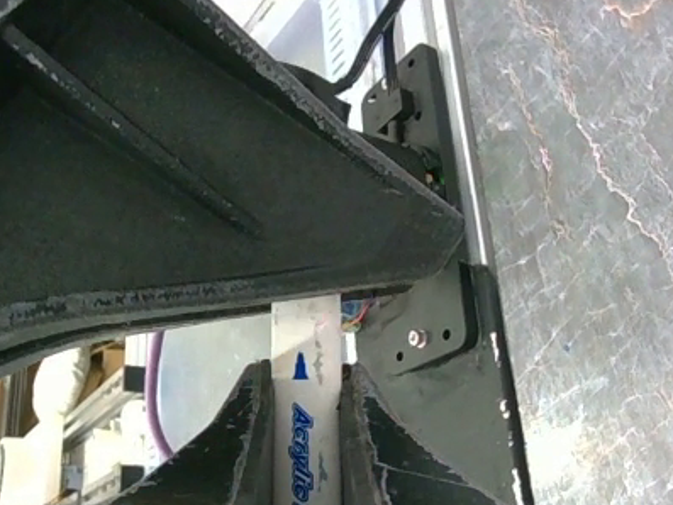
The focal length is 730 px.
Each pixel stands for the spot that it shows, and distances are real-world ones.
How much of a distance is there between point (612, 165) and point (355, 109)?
22.7cm

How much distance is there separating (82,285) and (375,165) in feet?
0.172

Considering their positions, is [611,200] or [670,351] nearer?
[670,351]

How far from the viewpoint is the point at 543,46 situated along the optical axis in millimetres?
386

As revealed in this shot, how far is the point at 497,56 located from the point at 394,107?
0.075 metres

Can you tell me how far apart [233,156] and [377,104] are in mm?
375

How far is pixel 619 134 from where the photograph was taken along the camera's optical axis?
0.334 m

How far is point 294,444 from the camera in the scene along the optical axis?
0.396ft

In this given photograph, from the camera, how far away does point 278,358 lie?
127 millimetres

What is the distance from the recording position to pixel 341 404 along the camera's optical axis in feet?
0.405

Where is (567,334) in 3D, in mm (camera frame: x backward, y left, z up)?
(-336, -105, -38)

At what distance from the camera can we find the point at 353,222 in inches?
4.95

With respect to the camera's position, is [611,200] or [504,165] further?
[504,165]

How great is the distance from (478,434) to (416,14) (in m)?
0.275

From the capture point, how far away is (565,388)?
33.0 centimetres

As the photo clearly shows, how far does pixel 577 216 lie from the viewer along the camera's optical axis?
13.60 inches

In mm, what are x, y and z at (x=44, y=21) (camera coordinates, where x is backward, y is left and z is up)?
(-112, 44, 35)

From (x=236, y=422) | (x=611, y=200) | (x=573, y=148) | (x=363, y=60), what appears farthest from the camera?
(x=363, y=60)

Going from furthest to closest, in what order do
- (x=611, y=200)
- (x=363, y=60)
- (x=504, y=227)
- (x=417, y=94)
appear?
(x=363, y=60), (x=417, y=94), (x=504, y=227), (x=611, y=200)

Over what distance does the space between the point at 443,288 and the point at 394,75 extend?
0.518 feet

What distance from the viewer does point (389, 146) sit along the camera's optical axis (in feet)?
1.364

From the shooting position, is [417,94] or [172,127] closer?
[172,127]

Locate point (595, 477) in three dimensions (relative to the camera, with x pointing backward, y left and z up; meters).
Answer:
(-0.307, -0.110, -0.095)
